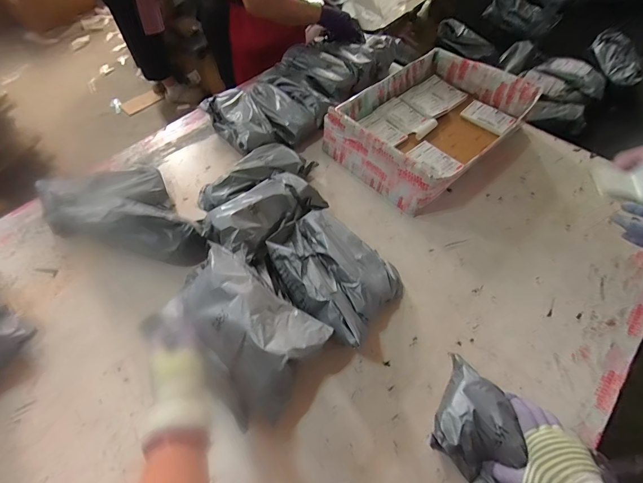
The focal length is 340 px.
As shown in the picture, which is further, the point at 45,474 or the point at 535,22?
the point at 535,22

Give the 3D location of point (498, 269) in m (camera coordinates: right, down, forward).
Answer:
(0.380, 0.060, 0.734)

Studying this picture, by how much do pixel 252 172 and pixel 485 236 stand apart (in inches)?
21.89

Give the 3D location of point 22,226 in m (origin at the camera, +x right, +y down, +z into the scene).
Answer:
(-0.715, -0.036, 0.815)

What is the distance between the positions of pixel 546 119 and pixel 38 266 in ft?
5.42

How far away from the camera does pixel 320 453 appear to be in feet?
1.79

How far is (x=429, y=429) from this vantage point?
572 mm

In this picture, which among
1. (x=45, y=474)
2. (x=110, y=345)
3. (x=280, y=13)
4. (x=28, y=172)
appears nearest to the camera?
(x=45, y=474)

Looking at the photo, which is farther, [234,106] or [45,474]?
[234,106]

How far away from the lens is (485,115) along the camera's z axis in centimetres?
94.9

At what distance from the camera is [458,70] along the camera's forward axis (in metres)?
1.00

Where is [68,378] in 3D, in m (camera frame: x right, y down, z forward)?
(-0.463, 0.250, 0.624)

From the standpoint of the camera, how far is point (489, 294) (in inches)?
27.88

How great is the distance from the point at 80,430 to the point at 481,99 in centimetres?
122.7

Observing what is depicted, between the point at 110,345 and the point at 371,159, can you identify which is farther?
the point at 371,159

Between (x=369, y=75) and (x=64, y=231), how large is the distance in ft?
3.03

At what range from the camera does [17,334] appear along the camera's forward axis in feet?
2.02

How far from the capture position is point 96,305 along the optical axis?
70.1 centimetres

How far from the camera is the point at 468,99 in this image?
3.328 feet

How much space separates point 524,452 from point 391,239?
44.0cm

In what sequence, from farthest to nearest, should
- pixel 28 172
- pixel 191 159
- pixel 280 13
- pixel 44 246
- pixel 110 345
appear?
1. pixel 28 172
2. pixel 280 13
3. pixel 191 159
4. pixel 44 246
5. pixel 110 345

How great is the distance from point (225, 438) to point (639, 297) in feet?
2.77

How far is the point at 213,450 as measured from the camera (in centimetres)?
53.6
